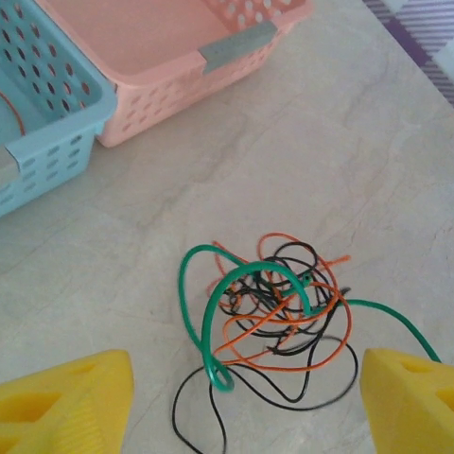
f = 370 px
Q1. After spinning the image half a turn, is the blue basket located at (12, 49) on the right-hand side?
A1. yes

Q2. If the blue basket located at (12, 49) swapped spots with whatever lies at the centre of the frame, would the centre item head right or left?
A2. left

